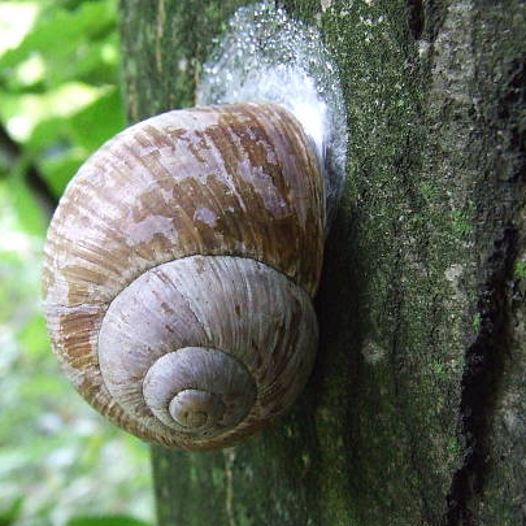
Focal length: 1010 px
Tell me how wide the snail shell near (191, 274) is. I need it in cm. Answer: ~4.0 cm
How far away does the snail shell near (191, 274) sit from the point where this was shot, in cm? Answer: ~11.6 cm
